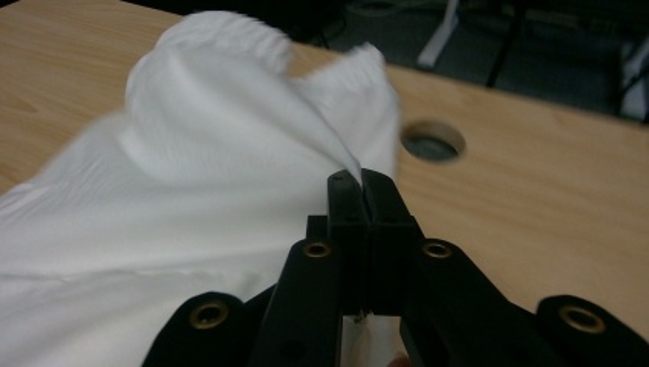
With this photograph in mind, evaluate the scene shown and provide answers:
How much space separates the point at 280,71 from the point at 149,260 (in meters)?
0.20

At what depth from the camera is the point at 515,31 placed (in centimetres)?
102.6

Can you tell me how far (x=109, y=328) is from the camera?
158 millimetres

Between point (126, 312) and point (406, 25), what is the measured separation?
5.792 feet

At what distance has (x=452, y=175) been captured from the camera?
230 mm

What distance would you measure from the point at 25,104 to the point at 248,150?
22.5 centimetres

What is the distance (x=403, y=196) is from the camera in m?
0.22

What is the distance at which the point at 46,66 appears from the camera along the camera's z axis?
0.33m

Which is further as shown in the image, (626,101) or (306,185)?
(626,101)

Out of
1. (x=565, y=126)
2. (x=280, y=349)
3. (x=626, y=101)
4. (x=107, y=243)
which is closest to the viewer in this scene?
(x=280, y=349)

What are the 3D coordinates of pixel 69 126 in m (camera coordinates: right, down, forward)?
(-0.207, -0.047, 0.269)

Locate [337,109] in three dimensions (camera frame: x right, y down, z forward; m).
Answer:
(0.011, -0.058, 0.262)

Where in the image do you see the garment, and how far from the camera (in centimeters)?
(190, 153), 22.8 centimeters

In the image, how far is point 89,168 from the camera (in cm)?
22.8

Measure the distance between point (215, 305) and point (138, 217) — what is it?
16.0cm

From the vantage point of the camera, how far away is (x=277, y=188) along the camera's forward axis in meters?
0.21

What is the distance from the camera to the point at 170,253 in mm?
186

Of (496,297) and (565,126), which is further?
(565,126)
